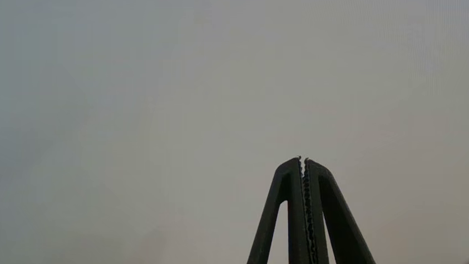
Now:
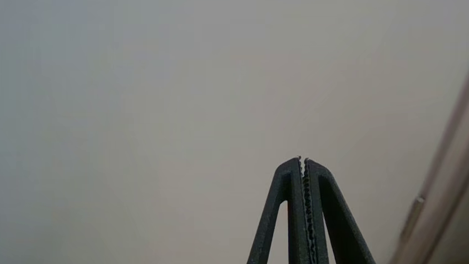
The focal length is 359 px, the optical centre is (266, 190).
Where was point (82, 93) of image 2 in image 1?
[134, 234]
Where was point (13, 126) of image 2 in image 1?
[50, 250]
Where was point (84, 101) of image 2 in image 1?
[134, 238]
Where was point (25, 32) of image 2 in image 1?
[90, 190]
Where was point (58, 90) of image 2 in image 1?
[109, 230]
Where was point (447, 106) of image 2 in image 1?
out of view
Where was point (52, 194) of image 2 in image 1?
out of view
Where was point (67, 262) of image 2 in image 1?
out of view
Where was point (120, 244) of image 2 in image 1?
out of view
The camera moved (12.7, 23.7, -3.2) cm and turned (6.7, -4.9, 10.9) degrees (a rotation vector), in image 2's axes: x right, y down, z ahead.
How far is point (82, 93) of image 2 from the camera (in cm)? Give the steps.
Same point in image 1: (134, 234)
Lens distortion: small
Without the rotation = (134, 234) rotated by (-6.7, 4.9, -10.9) degrees = (179, 297)
Parallax in y = 297 - 93 = 204 px
Pixels from centre = 297 - 190 = 107 px
Depth = (focal length * move down - pixels from centre * move ahead) / parallax = (359 * 23.7 - 107 * (-3.2)) / 204 = (8508.3 - (-342.4)) / 204 = 8850.7 / 204 = 43.4 cm
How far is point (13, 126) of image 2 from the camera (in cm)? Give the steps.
Same point in image 1: (50, 250)
Lens distortion: small
Without the rotation = (50, 250) rotated by (-6.7, 4.9, -10.9) degrees = (102, 327)
Parallax in y = 327 - 126 = 201 px
Pixels from centre = 327 - 190 = 137 px
Depth = (focal length * move down - pixels from centre * move ahead) / parallax = (359 * 23.7 - 137 * (-3.2)) / 201 = (8508.3 - (-438.4)) / 201 = 8946.7 / 201 = 44.5 cm
